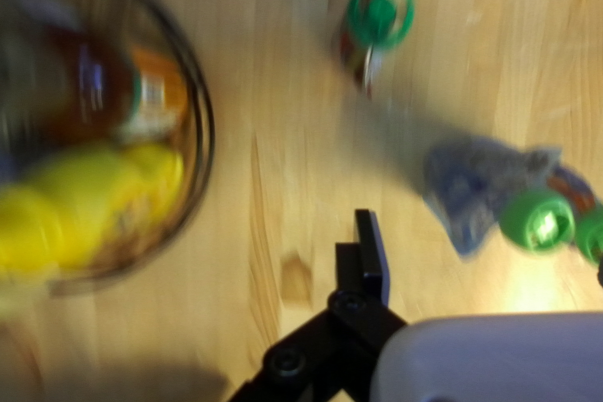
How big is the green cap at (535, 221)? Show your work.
Actual size: about 3.2 cm
Edges: (505, 235), (569, 206)
Size in pixels = sqrt((569 - 505)^2 + (235 - 206)^2) = 70 px
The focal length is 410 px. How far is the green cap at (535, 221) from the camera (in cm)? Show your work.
Depth = focal length * actual size / size in pixels = 410 * 3.2 / 70 = 18.7 cm
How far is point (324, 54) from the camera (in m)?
0.329
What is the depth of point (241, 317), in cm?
37.7
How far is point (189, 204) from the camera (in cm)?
33.8
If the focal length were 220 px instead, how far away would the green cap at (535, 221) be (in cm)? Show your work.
Depth = focal length * actual size / size in pixels = 220 * 3.2 / 70 = 10.1 cm
